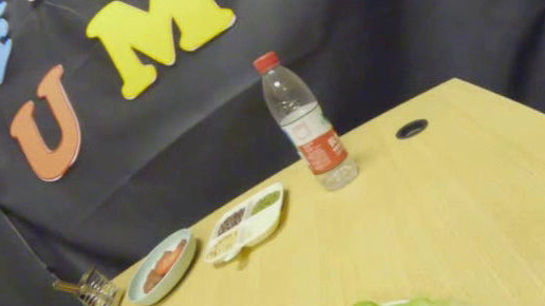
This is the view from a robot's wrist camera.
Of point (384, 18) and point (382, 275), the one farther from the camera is point (384, 18).
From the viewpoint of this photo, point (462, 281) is 19.5 cm away.
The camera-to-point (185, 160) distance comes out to 86.8 cm.
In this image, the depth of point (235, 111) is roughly 82.3 cm.
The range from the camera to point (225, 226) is 60.6 cm.
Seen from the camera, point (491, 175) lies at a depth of 28.6 cm.
